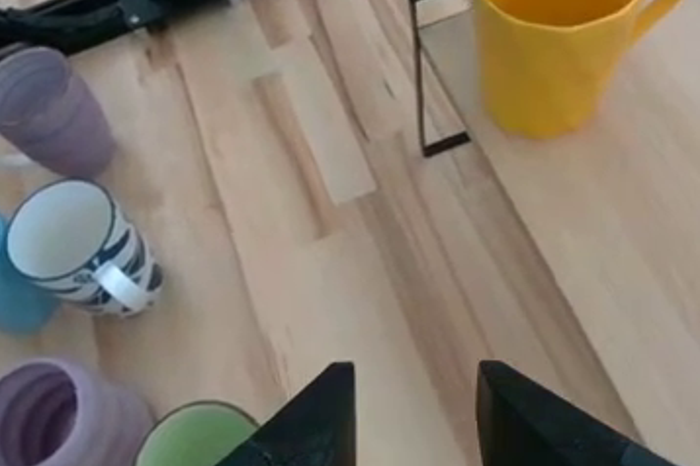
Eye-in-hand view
To reach the horizontal middle of the picture, the orange-yellow mug at (566, 10) must slide left.
Relative to the gripper's fingertips, the closer of the white-inside mug at (79, 249) and the green mug at (204, 429) is the green mug.
In image terms, the vertical direction the orange-yellow mug at (566, 10) must move to reach the green mug at (204, 429) is down.
